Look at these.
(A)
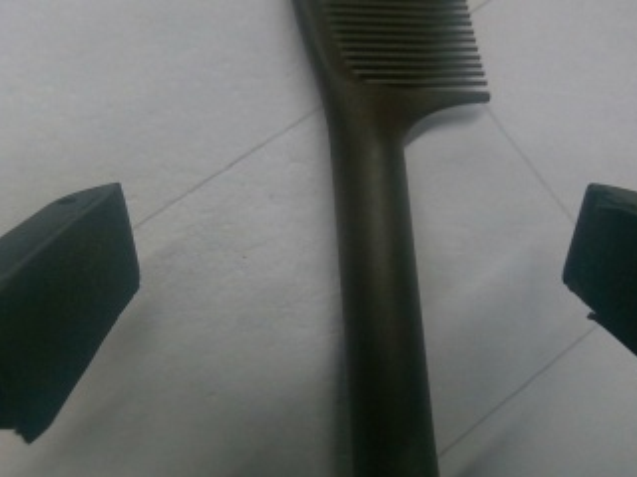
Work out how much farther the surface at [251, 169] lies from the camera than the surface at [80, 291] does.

The surface at [251, 169] is farther by 48 millimetres.

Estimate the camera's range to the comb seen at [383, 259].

100 millimetres or so.

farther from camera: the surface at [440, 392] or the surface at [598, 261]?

The surface at [440, 392] is deeper.

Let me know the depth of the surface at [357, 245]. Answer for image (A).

108 millimetres, roughly.

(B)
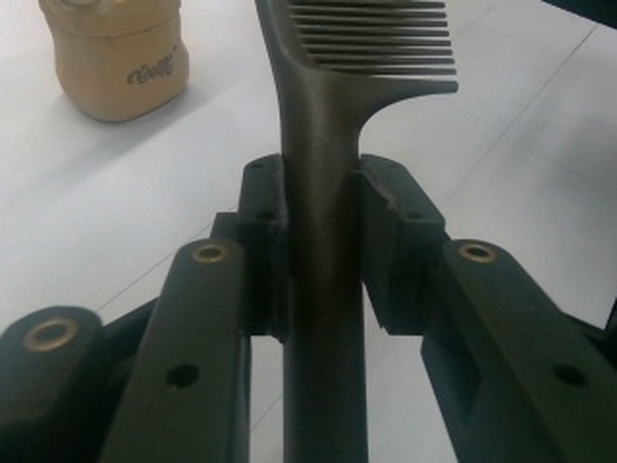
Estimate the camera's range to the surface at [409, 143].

The surface at [409, 143] sits about 301 millimetres away.

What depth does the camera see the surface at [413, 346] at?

Maybe 213 millimetres.

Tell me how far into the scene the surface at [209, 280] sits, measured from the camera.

I'd estimate 71 millimetres.

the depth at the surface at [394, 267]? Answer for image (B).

85 millimetres.

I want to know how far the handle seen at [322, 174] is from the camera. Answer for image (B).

99 millimetres, roughly.

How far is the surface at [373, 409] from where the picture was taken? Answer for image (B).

Maybe 192 millimetres.

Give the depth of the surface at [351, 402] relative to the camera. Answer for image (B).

Around 94 millimetres.

